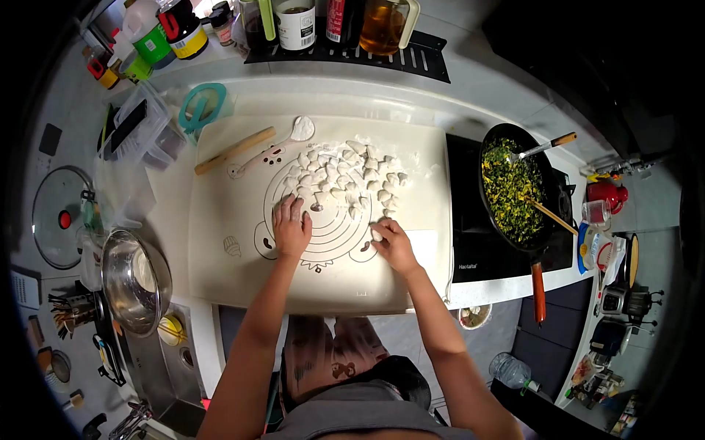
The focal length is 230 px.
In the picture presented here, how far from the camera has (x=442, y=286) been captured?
553mm

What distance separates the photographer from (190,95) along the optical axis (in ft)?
1.369

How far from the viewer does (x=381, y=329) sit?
1286 mm

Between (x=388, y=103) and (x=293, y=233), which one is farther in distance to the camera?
(x=388, y=103)

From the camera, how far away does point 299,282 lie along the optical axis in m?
0.518

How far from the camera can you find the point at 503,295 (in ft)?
1.889

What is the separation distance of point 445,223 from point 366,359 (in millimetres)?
397

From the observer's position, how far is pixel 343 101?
0.572m

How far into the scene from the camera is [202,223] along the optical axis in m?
0.494

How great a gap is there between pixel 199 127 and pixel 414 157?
1.834 feet

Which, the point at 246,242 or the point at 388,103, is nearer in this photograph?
the point at 246,242

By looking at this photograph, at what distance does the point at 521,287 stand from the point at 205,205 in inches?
38.96

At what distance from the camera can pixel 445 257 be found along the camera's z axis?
55.7 cm

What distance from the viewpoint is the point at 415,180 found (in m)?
0.577

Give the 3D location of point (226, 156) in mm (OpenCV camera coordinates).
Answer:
(-326, -170, 501)

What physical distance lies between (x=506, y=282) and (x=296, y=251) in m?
0.630

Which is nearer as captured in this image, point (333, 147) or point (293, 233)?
point (293, 233)

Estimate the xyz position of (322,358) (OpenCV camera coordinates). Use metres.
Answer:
(-0.070, 0.322, 0.461)

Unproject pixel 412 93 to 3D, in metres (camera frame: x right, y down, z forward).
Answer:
(0.165, -0.353, 0.534)

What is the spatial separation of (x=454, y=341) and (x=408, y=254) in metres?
0.212

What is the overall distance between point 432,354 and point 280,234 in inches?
15.98
